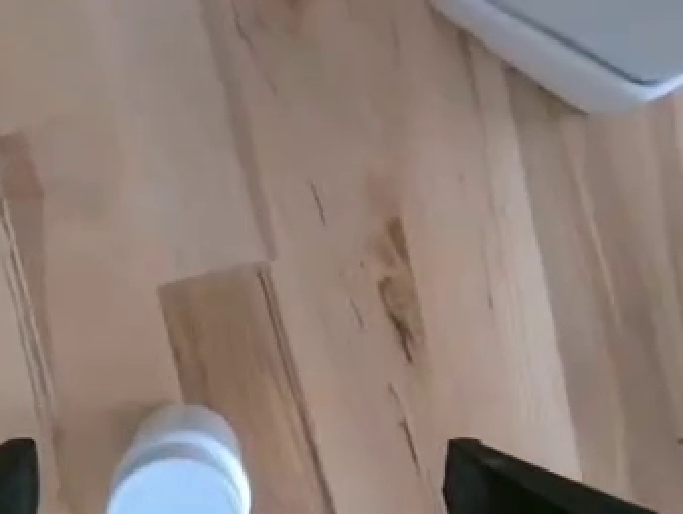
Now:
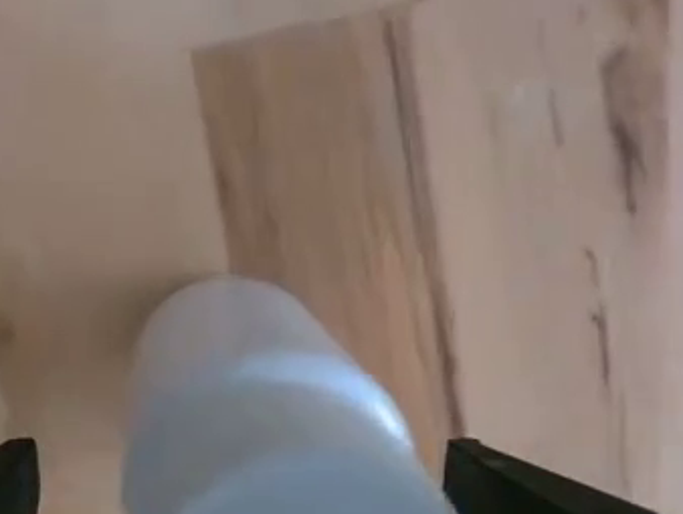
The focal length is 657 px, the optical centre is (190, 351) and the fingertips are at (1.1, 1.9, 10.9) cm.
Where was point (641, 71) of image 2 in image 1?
[401, 289]
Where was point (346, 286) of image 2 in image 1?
[248, 408]
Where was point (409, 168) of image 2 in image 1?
[279, 345]
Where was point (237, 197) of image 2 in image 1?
[184, 361]
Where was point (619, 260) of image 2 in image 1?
[409, 390]
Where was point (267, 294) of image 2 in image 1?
[201, 411]
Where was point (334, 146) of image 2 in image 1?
[235, 333]
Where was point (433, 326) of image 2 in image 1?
[303, 431]
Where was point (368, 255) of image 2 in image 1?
[260, 391]
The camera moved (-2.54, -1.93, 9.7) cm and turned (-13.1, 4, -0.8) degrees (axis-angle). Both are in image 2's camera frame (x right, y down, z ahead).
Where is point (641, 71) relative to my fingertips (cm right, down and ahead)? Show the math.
In image 1: (401, 289)
Lens distortion: small
With the camera's turn undone = (401, 289) rotated by (13.1, -4, 0.8) degrees = (362, 137)
Shift in x = 362 − 641 = -279 px
Pixels from centre = 362 − 190 = 172 px
Depth = (focal length × move right − pixels from centre × move ahead) / shift = (657 × (-2.54) − 172 × 9.7) / (-279) = (-1668.78 − 1668.4) / (-279) = -3337.18 / (-279) = 12.0 cm
Right of the camera ≈ 8.4 cm
Down from the camera ≈ -5.2 cm
Offset = (right, down, depth) − fingertips = (8.4, -5.2, 12.0) − (1.1, 1.9, 10.9) = (7.3, -7.1, 1.1) cm
Between the fingers? no
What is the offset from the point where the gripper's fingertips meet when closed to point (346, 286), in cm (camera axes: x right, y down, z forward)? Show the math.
In image 1: (248, 408)
Lens distortion: small
With the camera's turn undone = (248, 408) rotated by (13.1, -4, 0.8) degrees = (202, 258)
Shift in x = 202 − 346 = -144 px
Pixels from centre = 202 − 190 = 12 px
Depth = (focal length × move right − pixels from centre × move ahead) / shift = (657 × (-2.54) − 12 × 9.7) / (-144) = (-1668.78 − 116.4) / (-144) = -1785.18 / (-144) = 12.4 cm
Right of the camera = (x − centre x) × depth / focal length = (346 − 190) × 12.4 / 657 = 2.9 cm
Down from the camera = (y − centre y) × depth / focal length = (286 − 351) × 12.4 / 657 = -1.2 cm
Offset = (right, down, depth) − fingertips = (2.9, -1.2, 12.4) − (1.1, 1.9, 10.9) = (1.8, -3.1, 1.5) cm
Between the fingers? no
